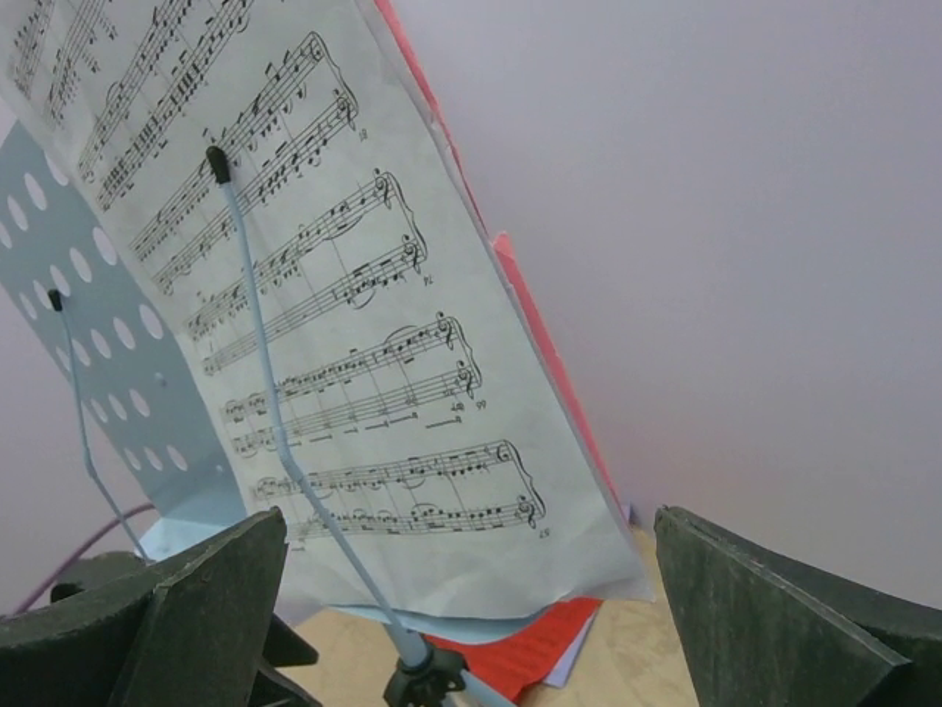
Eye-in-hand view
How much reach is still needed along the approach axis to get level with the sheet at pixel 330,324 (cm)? It's 9.8cm.
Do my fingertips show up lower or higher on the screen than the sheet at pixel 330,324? In the picture, the fingertips appear lower than the sheet at pixel 330,324.
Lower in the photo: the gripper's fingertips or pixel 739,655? In the photo, pixel 739,655 appears lower than the gripper's fingertips.
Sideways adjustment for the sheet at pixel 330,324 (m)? About 0.051m to the left.
